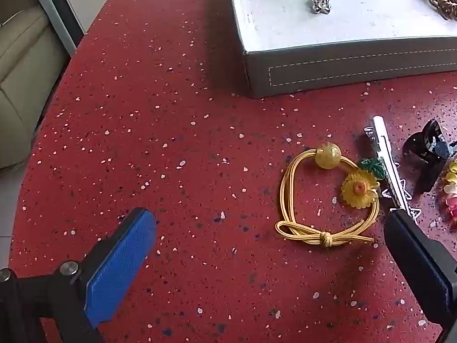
> Is the flower at column 358, row 189 too wide to go between the gripper's fingers at their full opening of 0.86 centimetres? Reply YES or NO.
YES
> Without touching the camera, which way should the flower at column 358, row 189 be moved sideways so that it's centred horizontally in the frame?
left
